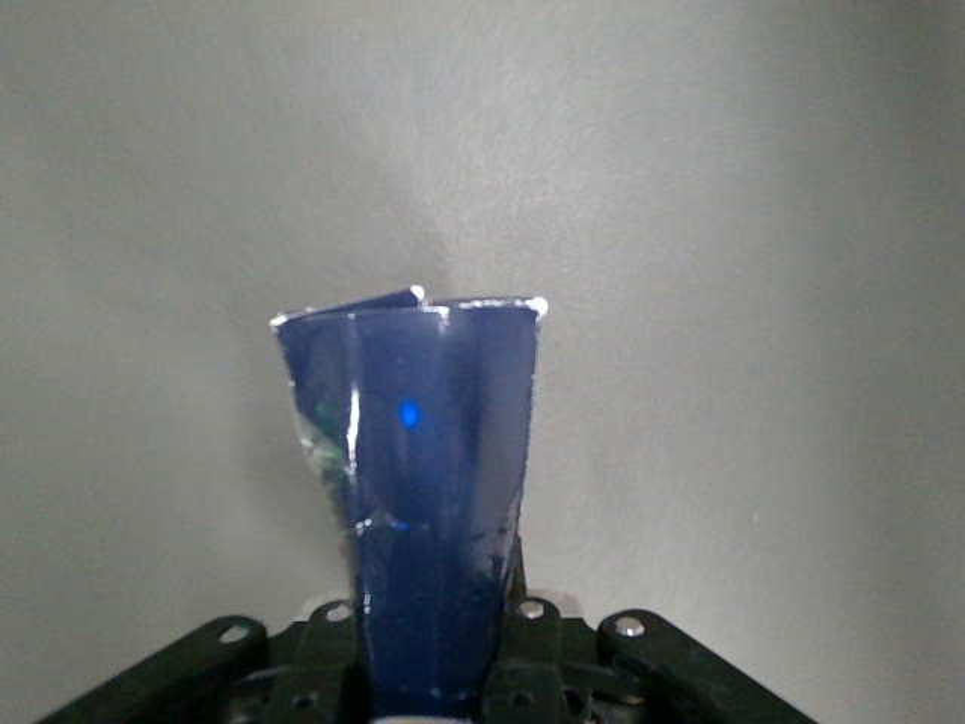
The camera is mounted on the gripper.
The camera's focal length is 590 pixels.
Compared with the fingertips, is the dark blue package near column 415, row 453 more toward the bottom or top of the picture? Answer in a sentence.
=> The dark blue package near column 415, row 453 is closer to the top edge than the fingertips.
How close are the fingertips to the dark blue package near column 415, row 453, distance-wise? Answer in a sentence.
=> The distance separating the dark blue package near column 415, row 453 from the fingertips is 2.9 inches.
